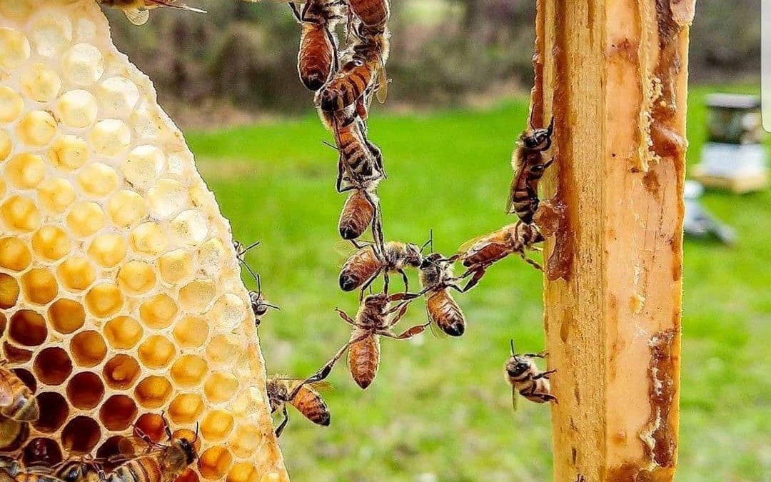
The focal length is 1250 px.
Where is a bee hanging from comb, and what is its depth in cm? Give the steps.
Pixel: (529, 172)
Opposite edges: (520, 219), (552, 117)
Size in pixels = √((552 − 520)² + (219 − 117)²) = 107 px
Actual size ≈ 1.3 cm
Distance = focal length × actual size ÷ size in pixels = 1250 × 1.3 ÷ 107 = 15.2 cm
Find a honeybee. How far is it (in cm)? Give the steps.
Pixel: (371, 335)
Opposite edges: (315, 381), (405, 293)
Size in pixels = √((405 − 315)² + (381 − 293)²) = 126 px
Actual size ≈ 1.8 cm
Distance = focal length × actual size ÷ size in pixels = 1250 × 1.8 ÷ 126 = 17.9 cm
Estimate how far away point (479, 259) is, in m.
0.169
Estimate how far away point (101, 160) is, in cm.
13.8
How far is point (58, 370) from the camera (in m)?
0.143
